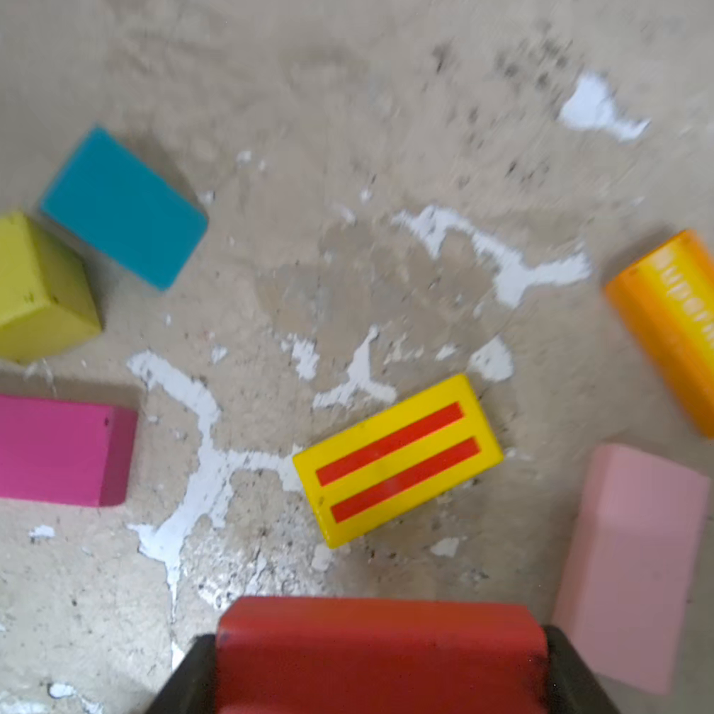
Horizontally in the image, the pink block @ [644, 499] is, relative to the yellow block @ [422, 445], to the right.
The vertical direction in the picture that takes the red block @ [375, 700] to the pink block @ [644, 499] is up.
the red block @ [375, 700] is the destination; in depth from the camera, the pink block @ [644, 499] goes closer
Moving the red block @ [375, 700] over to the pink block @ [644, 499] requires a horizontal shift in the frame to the right.
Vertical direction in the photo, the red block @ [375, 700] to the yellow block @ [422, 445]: up.
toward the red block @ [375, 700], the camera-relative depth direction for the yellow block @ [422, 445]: closer
